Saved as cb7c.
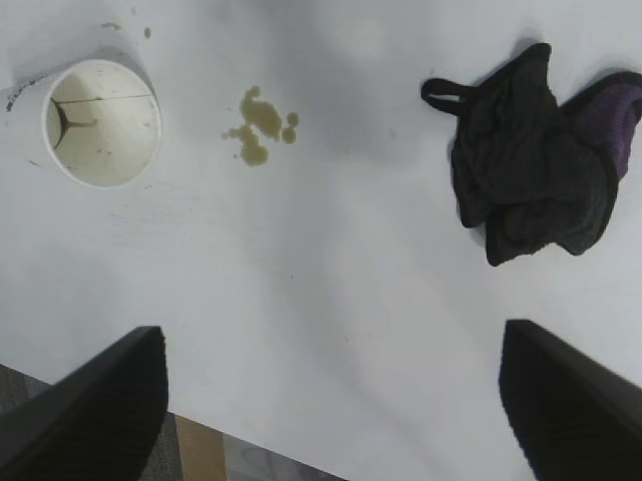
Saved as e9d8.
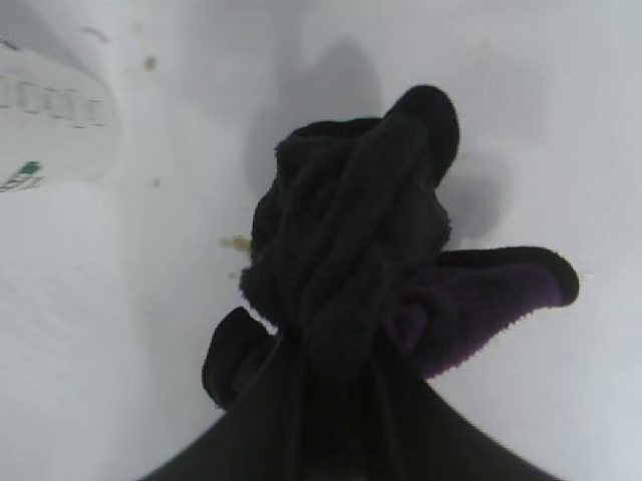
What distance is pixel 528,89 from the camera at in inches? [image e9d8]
Roughly 7.8 inches from the viewpoint.

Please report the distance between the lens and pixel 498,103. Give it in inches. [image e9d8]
It's roughly 7.9 inches from the lens.

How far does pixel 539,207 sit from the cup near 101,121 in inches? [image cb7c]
Straight line: 11.2 inches.

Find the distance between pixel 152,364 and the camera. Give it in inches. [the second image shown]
I'd estimate 10.2 inches.

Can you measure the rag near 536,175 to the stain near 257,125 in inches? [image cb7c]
Just about 7.2 inches.

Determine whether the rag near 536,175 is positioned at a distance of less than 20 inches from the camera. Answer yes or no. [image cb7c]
Yes.

